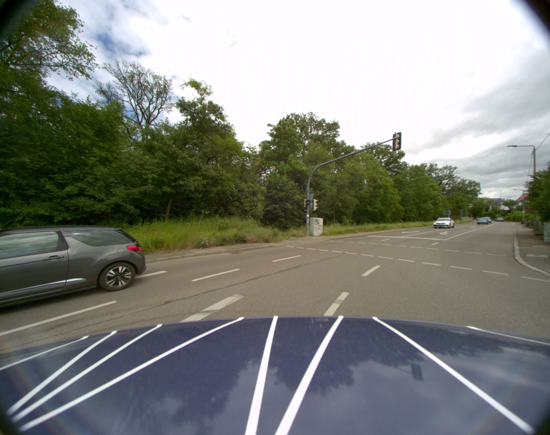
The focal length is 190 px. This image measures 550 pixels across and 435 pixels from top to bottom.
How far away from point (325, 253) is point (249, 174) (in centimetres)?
1197

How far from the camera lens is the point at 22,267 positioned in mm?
3241

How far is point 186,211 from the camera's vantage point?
1592 centimetres

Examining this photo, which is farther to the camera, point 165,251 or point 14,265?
point 165,251

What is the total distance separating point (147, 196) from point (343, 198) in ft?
69.1

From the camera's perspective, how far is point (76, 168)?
31.4 feet

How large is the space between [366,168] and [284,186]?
1976 cm

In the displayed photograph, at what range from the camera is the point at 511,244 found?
12.5 metres

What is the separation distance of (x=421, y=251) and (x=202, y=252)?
10.7 m

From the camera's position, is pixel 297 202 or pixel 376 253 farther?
pixel 297 202

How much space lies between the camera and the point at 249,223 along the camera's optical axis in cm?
1278

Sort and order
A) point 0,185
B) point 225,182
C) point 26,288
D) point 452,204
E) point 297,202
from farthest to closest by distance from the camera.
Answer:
point 452,204 → point 297,202 → point 225,182 → point 0,185 → point 26,288

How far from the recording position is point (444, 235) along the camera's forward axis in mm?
17523

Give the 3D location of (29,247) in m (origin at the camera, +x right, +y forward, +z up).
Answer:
(-4.63, 3.63, -0.52)

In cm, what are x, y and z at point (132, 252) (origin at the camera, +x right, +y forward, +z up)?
(-334, 449, -75)

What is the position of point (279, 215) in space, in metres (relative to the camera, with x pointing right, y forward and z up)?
(0.35, 19.25, 0.38)

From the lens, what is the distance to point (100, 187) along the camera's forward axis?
933cm

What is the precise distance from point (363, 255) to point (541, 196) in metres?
15.8

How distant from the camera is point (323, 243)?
1300 centimetres

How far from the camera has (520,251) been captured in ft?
30.1

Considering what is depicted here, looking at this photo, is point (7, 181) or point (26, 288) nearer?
point (26, 288)

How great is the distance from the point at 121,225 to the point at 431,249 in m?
17.0

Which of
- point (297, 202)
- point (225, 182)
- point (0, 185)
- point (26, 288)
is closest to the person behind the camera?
point (26, 288)
